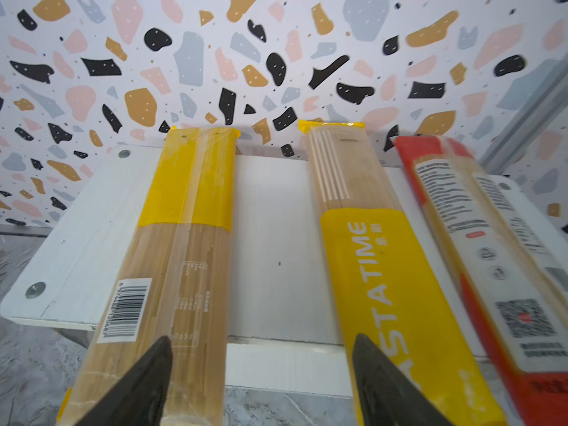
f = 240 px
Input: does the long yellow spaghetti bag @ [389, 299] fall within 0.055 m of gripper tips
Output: No
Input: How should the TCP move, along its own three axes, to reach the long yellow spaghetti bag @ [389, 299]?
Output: 0.090 m right; 0.041 m down; 0.065 m forward
